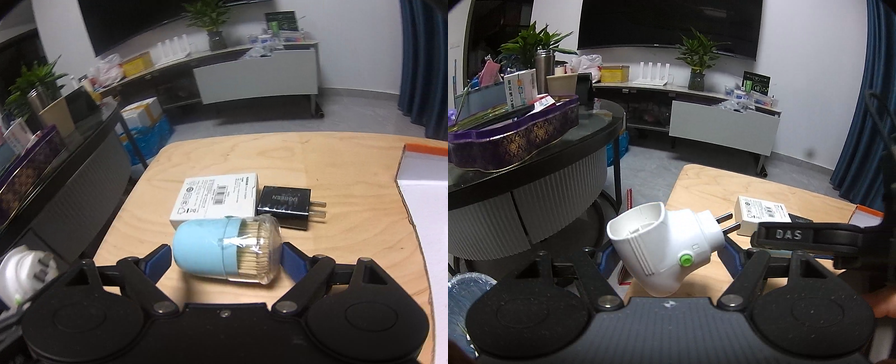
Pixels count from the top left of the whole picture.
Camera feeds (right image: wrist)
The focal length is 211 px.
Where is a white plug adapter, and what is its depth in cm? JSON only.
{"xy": [663, 247], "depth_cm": 11.0}
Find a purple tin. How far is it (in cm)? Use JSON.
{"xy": [513, 137], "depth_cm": 23.6}
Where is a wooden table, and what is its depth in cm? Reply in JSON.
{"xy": [714, 188], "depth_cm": 37.2}
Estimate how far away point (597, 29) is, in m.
1.189
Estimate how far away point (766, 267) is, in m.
0.085
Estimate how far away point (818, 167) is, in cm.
146.4
